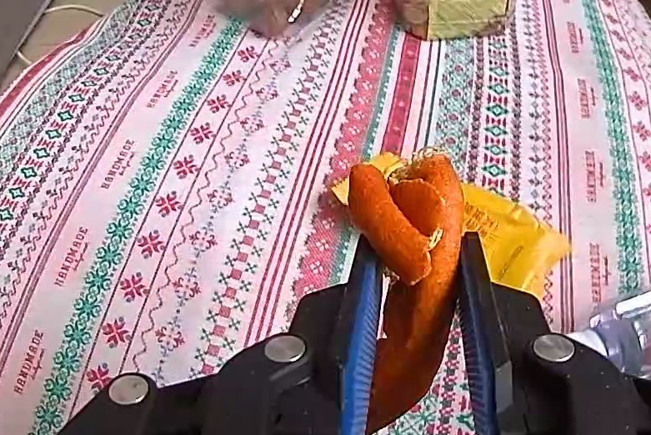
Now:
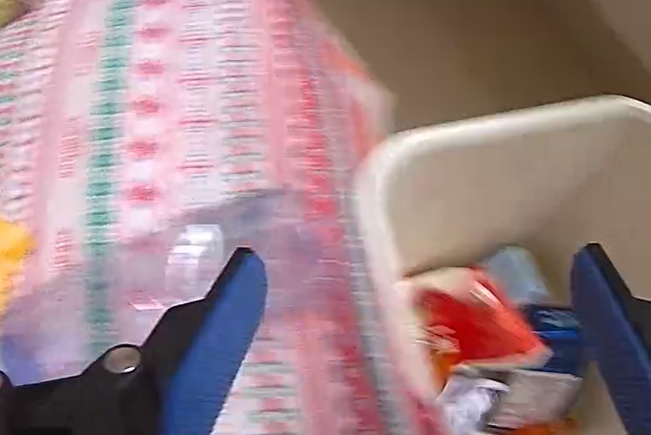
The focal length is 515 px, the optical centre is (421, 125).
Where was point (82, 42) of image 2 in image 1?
[573, 86]
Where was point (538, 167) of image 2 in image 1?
out of view
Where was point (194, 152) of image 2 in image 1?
out of view
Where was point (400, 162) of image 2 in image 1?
out of view
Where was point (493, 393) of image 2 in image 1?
out of view
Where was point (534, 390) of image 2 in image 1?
out of view
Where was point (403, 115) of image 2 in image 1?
out of view
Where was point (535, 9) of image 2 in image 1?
out of view
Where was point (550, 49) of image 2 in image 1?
out of view
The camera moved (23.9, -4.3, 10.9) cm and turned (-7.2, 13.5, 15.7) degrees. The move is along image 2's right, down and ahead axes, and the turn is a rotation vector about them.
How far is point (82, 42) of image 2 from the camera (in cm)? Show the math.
Match in image 1: (573, 86)
Lens distortion: too large to triangulate
Estimated depth ≈ 29.1 cm
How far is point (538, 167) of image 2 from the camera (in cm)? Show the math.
Match in image 1: out of view, so can't triangulate
Estimated depth ≈ 35.0 cm
